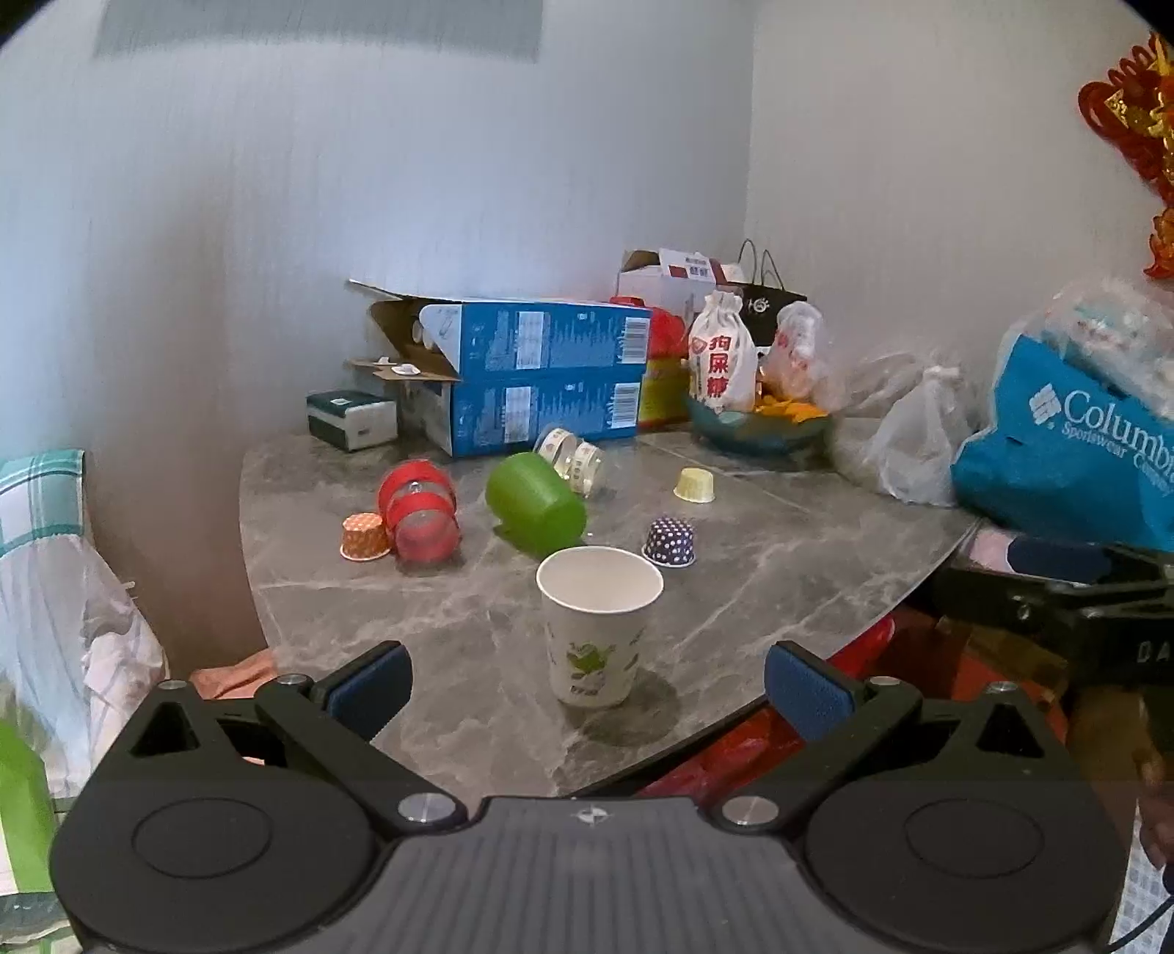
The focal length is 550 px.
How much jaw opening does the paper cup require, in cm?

5.7 centimeters

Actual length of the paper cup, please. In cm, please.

9.6 centimeters

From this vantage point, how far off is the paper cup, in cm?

27.6 centimeters

